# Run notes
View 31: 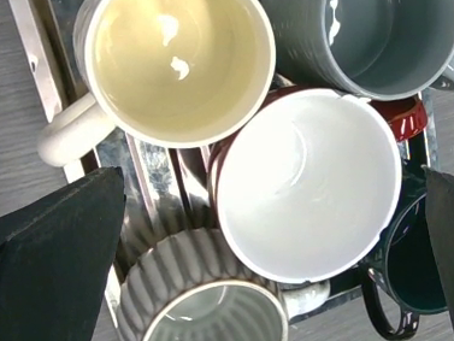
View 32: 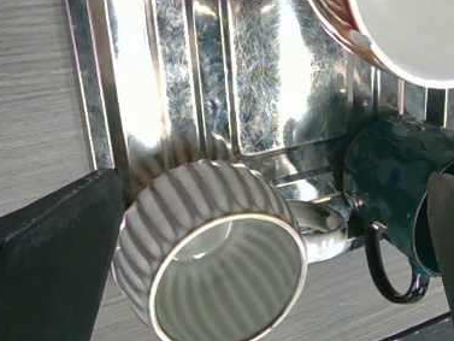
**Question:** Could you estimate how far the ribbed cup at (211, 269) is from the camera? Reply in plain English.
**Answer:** 0.320 metres, roughly.

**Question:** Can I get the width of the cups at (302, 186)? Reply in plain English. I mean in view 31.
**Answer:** 0.111 metres wide.

